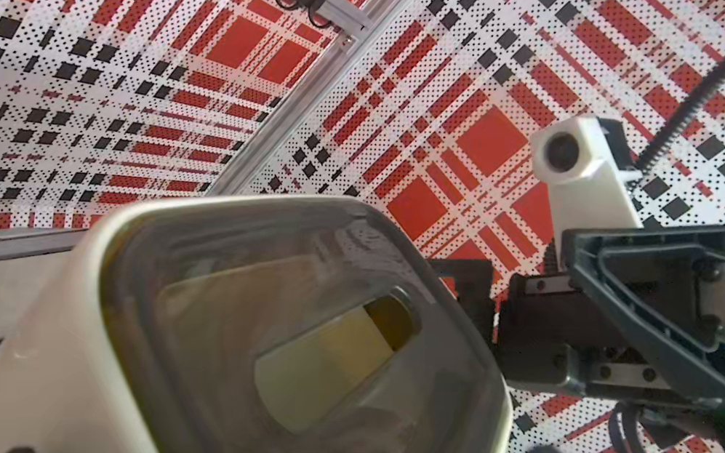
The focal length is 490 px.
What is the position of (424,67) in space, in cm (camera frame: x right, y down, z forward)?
(8.7, -22.4, 75.3)

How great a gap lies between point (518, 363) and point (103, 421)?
0.824ft

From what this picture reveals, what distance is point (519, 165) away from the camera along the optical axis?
717 millimetres

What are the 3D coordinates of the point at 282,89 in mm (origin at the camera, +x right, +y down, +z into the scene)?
(-133, -209, 778)

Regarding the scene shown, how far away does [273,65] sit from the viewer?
0.713 metres

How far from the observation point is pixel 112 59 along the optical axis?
498mm

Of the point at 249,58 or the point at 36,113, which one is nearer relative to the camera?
the point at 36,113

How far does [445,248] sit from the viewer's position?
76.4 centimetres

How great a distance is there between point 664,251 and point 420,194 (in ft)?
1.837

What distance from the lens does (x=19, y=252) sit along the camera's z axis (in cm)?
56.8

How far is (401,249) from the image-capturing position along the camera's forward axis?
0.241 meters

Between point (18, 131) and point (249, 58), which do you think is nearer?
point (18, 131)

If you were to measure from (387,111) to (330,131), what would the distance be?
0.102 m

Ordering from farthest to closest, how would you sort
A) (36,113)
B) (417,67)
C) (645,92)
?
(417,67) → (645,92) → (36,113)

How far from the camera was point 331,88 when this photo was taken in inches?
31.79

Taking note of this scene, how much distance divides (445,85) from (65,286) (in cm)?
70.8

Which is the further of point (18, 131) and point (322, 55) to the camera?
point (322, 55)

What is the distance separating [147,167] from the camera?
28.23 inches

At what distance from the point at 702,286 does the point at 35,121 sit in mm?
587

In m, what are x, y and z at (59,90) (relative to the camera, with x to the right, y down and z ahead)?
(-0.333, -0.140, 0.485)

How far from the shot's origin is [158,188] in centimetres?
77.8

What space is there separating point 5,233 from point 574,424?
31.03 inches

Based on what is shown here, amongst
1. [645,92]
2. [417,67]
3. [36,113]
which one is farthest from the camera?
[417,67]
